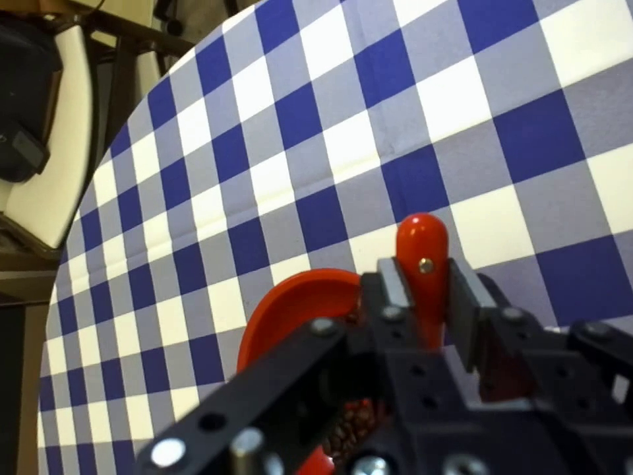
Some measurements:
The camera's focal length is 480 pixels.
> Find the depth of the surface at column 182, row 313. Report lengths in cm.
47.1 centimetres.
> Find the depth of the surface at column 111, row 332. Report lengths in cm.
54.7 centimetres.
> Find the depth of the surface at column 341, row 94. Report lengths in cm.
36.2 centimetres.
